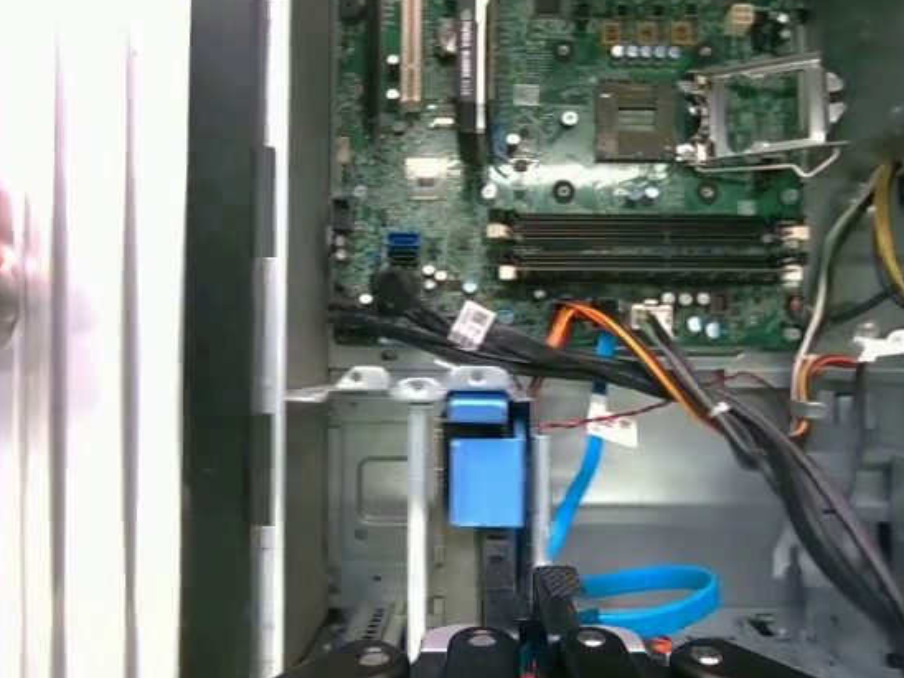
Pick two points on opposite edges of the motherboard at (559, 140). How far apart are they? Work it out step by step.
Actual size ≈ 23.5 cm
Opposite edges: (334, 135), (804, 146)
Apparent size = √((804 − 334)² + (146 − 135)²) = 470 px
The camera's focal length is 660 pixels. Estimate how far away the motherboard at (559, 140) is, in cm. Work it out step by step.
Distance = focal length × actual size / apparent size = 660 × 23.5 / 470 = 33.0 cm
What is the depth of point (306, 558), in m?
0.294
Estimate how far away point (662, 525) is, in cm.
35.1
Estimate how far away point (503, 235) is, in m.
0.320
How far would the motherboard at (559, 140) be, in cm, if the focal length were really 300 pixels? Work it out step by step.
Distance = focal length × actual size / apparent size = 300 × 23.5 / 470 = 15.0 cm
